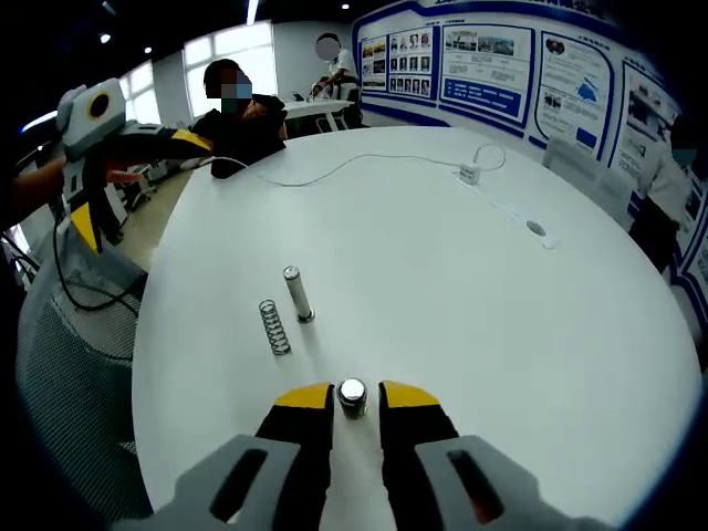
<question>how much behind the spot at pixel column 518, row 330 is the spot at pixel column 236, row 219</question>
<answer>Approximately 13.7 cm.</answer>
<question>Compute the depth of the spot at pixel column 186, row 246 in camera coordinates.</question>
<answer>Approximately 28.3 cm.</answer>
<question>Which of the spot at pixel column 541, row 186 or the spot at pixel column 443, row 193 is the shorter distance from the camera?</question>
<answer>The spot at pixel column 443, row 193.</answer>
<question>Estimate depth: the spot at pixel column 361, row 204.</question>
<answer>Approximately 33.5 cm.</answer>
